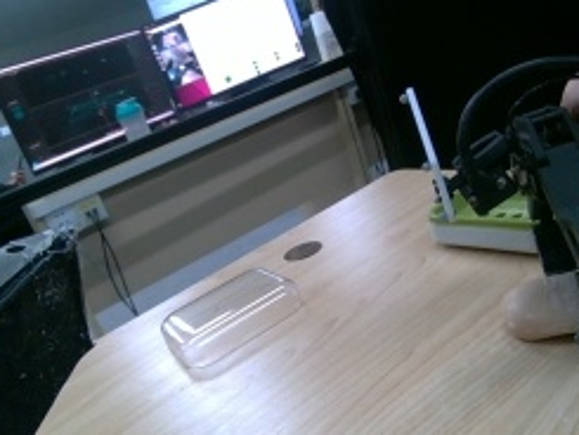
Please tell me the depth of the spot at pixel x=509, y=294 as seen from the camera. -> Roughly 388 millimeters.
Can you tell me which is farther away, the spot at pixel x=206, y=74 or the spot at pixel x=185, y=327? -> The spot at pixel x=206, y=74.
How far from the camera would you say the spot at pixel x=332, y=353 is? -> Roughly 418 millimeters.
Is the separation between the spot at pixel x=511, y=161 and the camera under 200 millimeters? -> No.
From where the camera sits, does the spot at pixel x=334, y=112 lie nearer than the spot at pixel x=298, y=261? -> No.
